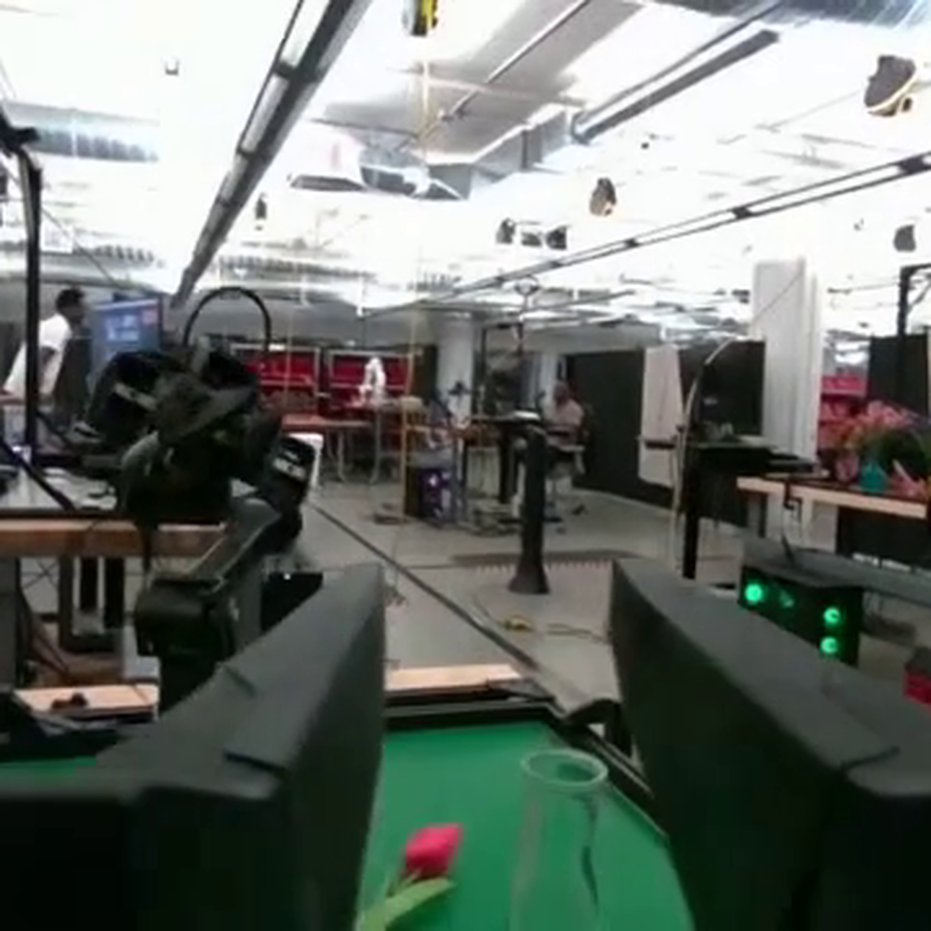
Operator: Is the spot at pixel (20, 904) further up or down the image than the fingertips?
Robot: down
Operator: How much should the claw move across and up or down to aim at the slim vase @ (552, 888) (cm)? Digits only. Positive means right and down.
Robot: (+6.8, +30.9)
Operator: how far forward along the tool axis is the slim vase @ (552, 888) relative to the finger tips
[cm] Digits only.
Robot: 23.5
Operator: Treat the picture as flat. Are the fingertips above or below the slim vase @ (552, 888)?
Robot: above
